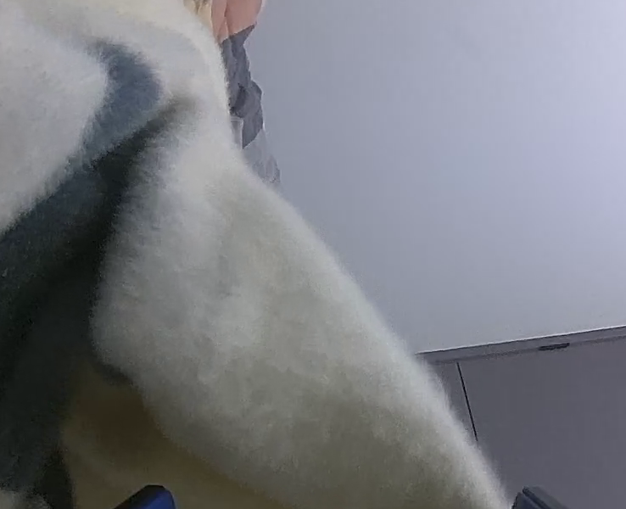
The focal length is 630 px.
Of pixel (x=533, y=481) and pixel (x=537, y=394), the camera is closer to pixel (x=533, y=481).
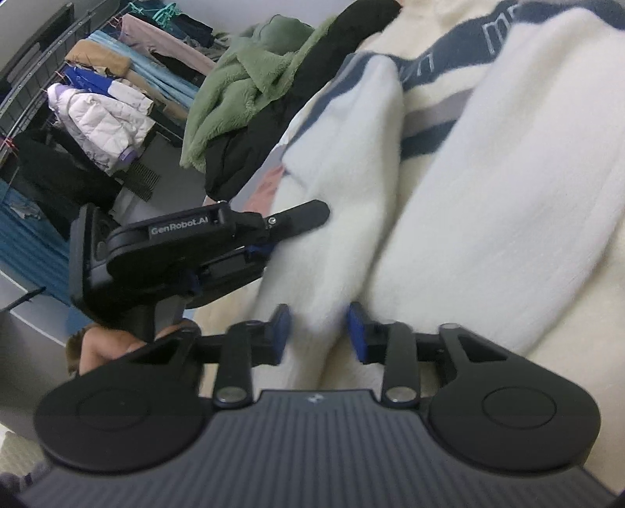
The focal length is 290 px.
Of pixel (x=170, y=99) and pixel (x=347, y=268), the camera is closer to pixel (x=347, y=268).
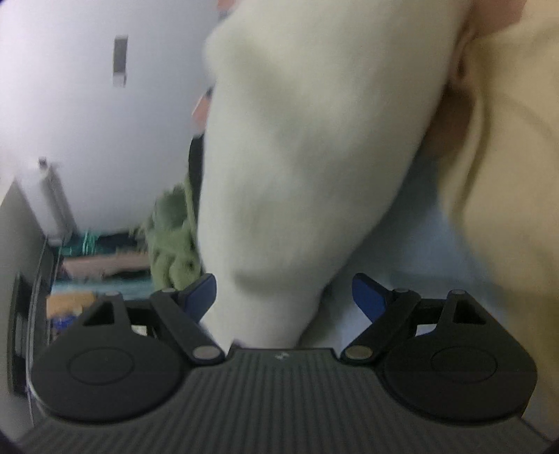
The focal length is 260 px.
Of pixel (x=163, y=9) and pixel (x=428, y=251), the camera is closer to pixel (x=428, y=251).
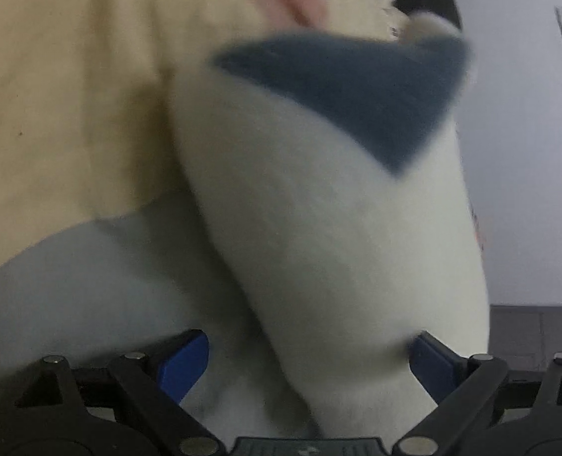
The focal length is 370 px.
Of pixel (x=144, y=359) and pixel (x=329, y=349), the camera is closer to pixel (x=144, y=359).
